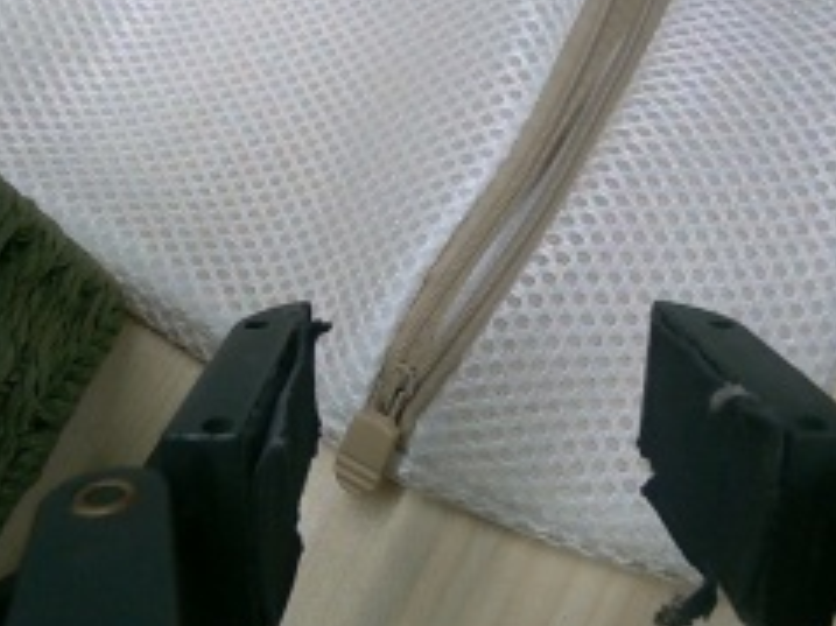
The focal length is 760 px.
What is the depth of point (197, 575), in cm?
7.3
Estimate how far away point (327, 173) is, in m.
0.19
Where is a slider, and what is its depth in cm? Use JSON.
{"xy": [372, 445], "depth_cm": 15.8}
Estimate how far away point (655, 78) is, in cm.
18.4
